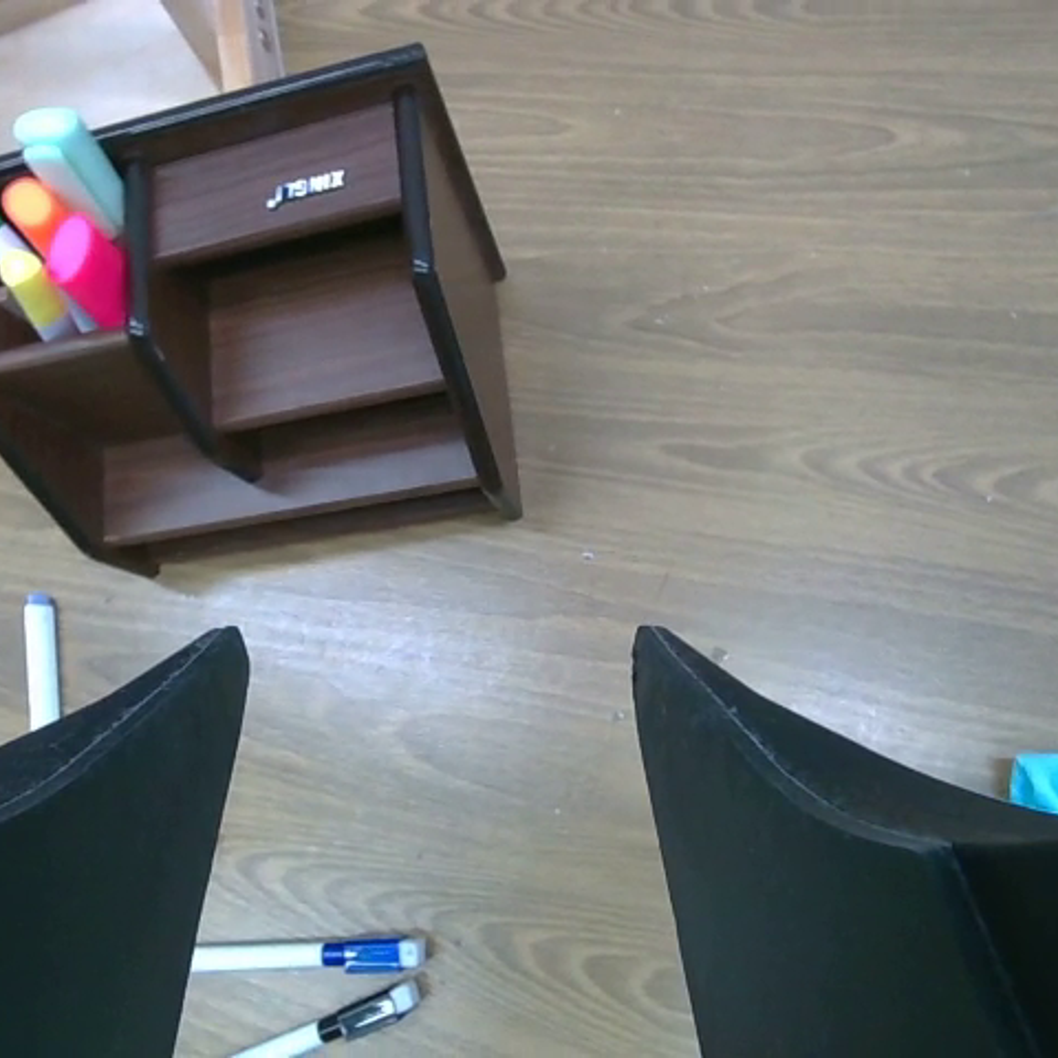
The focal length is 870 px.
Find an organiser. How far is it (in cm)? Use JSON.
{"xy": [300, 373], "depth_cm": 32.5}
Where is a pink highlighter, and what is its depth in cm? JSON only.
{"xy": [84, 263], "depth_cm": 28.0}
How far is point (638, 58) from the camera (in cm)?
43.6
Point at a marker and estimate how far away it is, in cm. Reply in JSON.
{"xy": [384, 953], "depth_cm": 33.2}
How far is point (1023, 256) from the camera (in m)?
0.363
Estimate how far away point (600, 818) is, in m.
0.339
